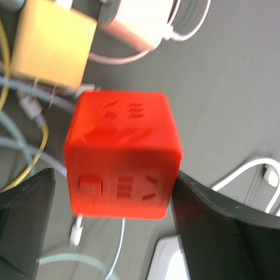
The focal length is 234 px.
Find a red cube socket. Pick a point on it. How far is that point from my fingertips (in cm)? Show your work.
Where the fingertips would meet: at (110, 173), depth: about 14.9 cm
Red cube socket: at (120, 157), depth: about 11.1 cm
Forward = object depth - fingertip depth = 11.1 - 14.9 = -3.8 cm
Right of the fingertips: about 0.5 cm
Down from the fingertips: about -1.2 cm
Distance = sqrt(forward^2 + right^2 + down^2) = sqrt((-3.8)^2 + 0.5^2 + (-1.2)^2) = 4.0 cm
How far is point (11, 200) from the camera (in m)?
0.093
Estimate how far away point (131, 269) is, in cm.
25.7
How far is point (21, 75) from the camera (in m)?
0.134
